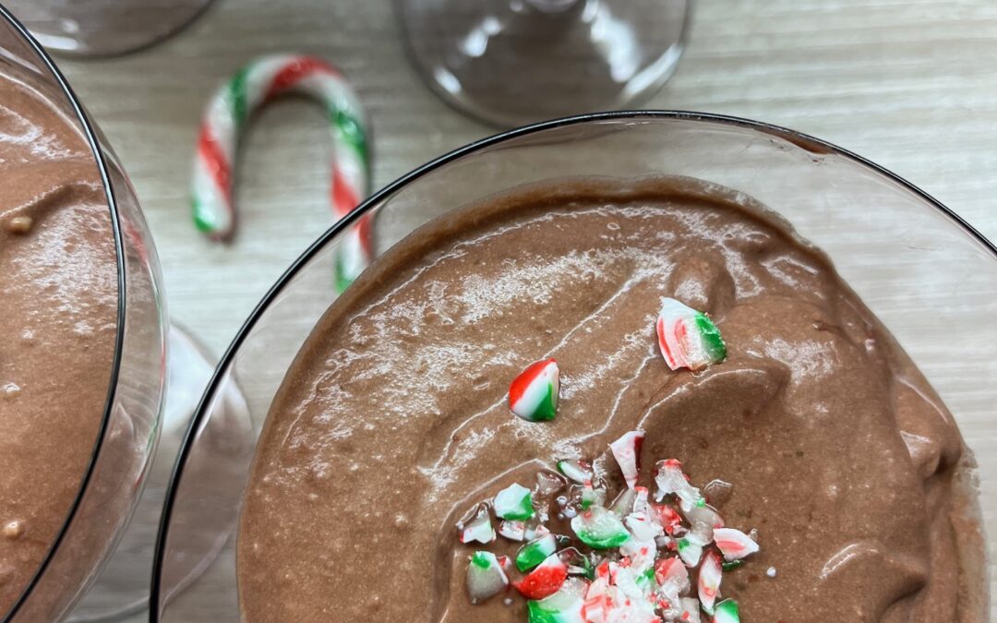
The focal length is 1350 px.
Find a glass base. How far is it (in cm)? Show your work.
Position in the image: (146, 519)
Opposite edges: (107, 620), (211, 357)
Size in pixels = sqrt((211 - 107)**2 + (620 - 357)**2) = 283 px
Actual size ~ 4.1 cm
Distance = focal length * actual size / size in pixels = 1350 * 4.1 / 283 = 19.6 cm
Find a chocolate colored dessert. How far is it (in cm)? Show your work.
Position in the image: (596, 312)
Opposite edges: (273, 413), (949, 420)
Size in pixels = sqrt((949 - 273)**2 + (420 - 413)**2) = 676 px
Actual size ~ 8.0 cm
Distance = focal length * actual size / size in pixels = 1350 * 8.0 / 676 = 16.0 cm
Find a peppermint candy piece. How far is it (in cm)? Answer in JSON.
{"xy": [688, 337], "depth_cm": 16.0}
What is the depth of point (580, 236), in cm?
16.7
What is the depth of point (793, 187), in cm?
17.0
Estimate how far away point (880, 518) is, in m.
0.16
